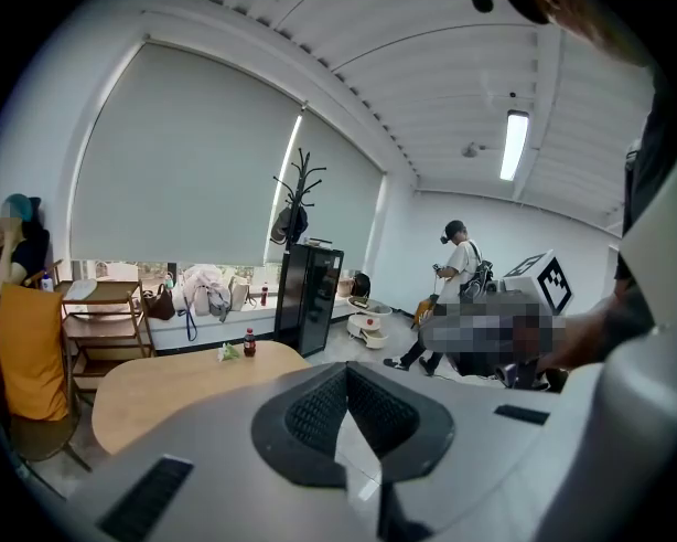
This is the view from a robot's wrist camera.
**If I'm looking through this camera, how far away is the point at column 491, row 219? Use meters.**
About 2.32 metres

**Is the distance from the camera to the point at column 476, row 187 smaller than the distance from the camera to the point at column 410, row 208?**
Yes

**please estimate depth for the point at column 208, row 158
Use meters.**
About 1.00 metres

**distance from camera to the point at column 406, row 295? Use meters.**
About 3.27 metres

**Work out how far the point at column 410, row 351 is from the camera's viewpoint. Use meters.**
About 1.47 metres

